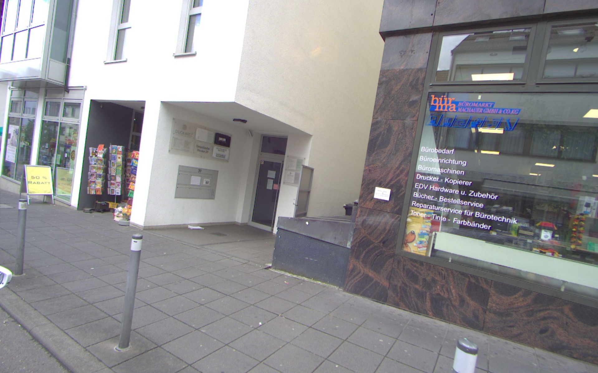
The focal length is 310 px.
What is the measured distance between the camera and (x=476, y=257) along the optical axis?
3.70 metres

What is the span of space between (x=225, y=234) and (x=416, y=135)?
5.66 meters

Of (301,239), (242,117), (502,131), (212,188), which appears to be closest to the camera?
(502,131)

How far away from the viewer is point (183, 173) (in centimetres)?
784

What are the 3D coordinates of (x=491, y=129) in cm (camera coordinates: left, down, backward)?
(-220, -73, -355)

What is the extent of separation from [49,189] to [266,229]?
686 cm

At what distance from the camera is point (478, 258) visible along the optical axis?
3.67 meters

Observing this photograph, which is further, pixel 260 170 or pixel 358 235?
pixel 260 170

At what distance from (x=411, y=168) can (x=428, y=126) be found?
559 mm

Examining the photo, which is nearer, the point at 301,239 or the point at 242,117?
the point at 301,239

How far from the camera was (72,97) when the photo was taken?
30.2 feet

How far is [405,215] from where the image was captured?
4.00 metres

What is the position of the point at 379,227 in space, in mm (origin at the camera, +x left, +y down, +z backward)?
(-1070, 423, -4152)

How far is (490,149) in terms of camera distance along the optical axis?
35.4 ft

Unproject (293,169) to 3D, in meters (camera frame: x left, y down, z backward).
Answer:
(0.19, -0.69, -8.71)

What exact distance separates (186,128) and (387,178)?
5546 mm

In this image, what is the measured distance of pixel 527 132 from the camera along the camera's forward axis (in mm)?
5279

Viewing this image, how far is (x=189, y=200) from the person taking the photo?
8.11 metres

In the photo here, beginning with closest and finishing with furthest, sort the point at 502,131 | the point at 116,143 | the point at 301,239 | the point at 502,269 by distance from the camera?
the point at 502,131, the point at 502,269, the point at 301,239, the point at 116,143

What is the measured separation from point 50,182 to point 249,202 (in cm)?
622

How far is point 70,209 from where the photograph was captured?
8984mm

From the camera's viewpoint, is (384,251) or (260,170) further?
(260,170)

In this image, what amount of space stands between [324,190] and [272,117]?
3403 mm
